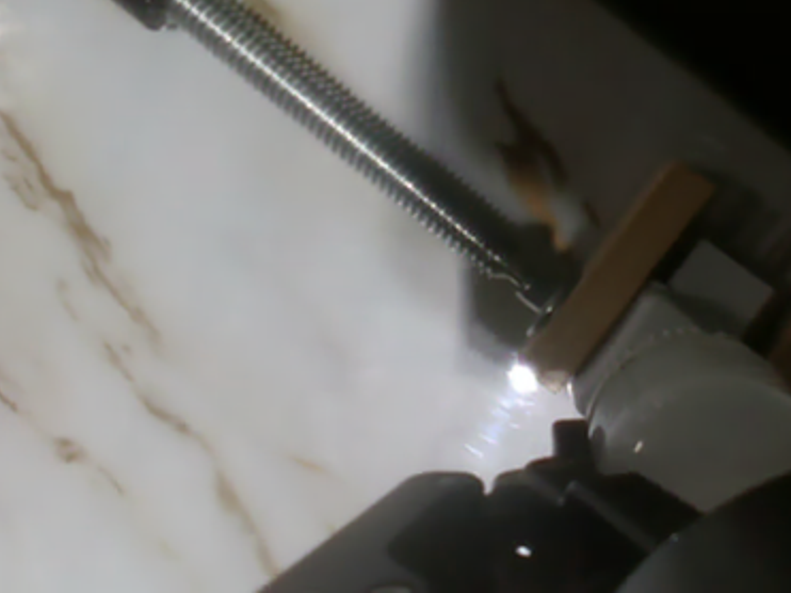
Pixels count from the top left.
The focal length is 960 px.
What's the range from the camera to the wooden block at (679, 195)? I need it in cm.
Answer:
27.5cm
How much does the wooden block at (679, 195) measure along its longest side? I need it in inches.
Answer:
2.9in
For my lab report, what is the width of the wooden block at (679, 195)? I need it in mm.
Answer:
16mm
